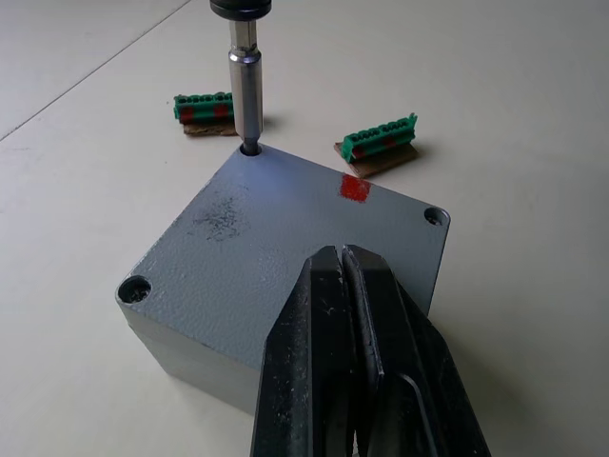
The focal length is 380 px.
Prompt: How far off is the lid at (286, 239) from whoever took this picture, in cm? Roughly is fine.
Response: 11 centimeters

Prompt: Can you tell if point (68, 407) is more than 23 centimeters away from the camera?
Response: No

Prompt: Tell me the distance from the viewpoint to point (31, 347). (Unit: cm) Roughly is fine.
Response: 14 centimeters

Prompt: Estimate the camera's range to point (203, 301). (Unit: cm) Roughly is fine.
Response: 10 centimeters

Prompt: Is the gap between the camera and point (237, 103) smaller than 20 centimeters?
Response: Yes

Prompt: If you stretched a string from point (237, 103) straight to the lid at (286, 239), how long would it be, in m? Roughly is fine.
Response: 0.04 meters

